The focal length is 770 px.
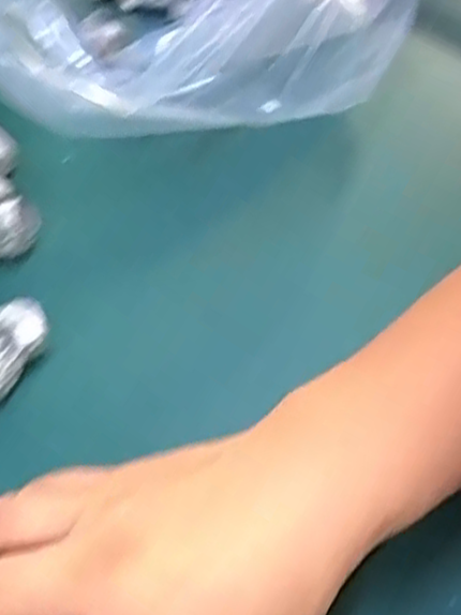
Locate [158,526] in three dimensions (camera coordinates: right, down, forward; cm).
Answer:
(-2.3, 6.7, 24.7)

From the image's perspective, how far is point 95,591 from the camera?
23.8 centimetres

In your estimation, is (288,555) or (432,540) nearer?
(288,555)

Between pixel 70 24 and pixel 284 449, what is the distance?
264 mm

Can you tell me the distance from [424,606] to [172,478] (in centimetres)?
11.4

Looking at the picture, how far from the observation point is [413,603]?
0.308 m

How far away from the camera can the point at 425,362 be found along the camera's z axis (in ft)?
0.954

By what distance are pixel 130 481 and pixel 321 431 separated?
67 mm

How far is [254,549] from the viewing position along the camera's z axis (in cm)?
24.7

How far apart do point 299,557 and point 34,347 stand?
0.150 m

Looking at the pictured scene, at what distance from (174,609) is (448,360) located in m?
0.129

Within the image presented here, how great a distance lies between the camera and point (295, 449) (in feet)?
0.875

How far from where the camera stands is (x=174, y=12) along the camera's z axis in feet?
1.511

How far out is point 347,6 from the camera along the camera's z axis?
0.433 metres

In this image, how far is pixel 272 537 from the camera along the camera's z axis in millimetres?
249

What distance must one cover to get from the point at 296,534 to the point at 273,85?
10.27 inches

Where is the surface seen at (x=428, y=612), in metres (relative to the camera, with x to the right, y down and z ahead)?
(0.071, 0.111, 0.307)

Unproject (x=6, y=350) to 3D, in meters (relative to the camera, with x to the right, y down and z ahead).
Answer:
(-0.098, 0.019, 0.333)

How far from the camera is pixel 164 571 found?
0.784 feet
